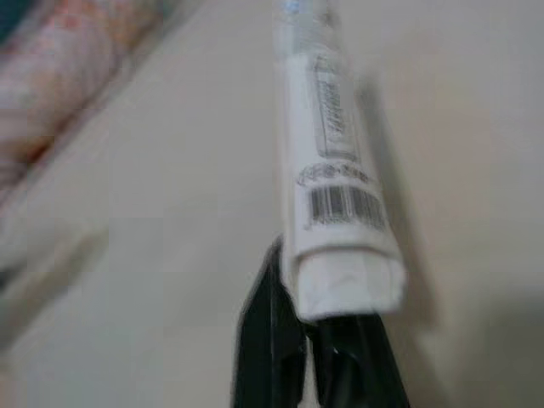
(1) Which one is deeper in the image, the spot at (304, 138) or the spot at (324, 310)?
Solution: the spot at (304, 138)
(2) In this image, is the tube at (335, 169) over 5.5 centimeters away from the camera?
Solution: yep
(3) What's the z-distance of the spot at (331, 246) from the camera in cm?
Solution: 6.9 centimeters
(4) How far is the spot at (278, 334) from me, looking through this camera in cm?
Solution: 6.7 centimeters
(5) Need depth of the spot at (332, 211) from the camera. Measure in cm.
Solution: 7.3 centimeters
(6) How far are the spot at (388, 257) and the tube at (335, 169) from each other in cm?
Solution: 2.4 centimeters
